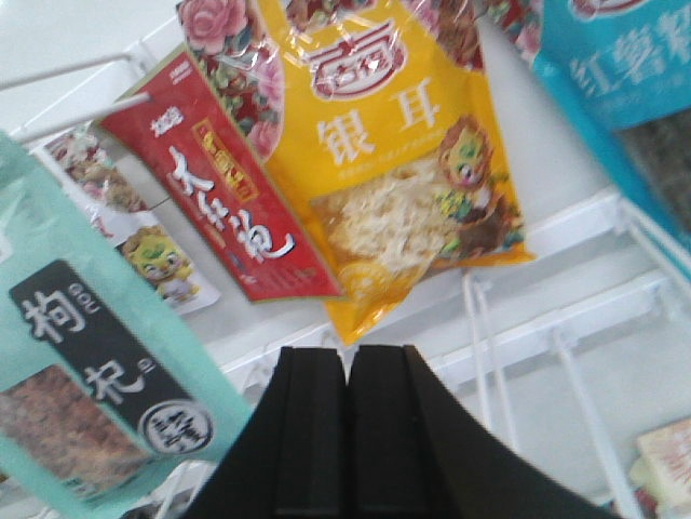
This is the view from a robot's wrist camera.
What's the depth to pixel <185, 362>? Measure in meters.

0.225 meters

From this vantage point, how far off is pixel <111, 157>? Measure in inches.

18.6 inches

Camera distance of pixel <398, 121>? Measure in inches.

14.9 inches

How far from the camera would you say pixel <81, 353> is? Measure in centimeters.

22.0 centimeters

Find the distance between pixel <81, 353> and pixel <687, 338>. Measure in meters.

0.541 meters

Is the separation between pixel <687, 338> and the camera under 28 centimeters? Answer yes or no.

No

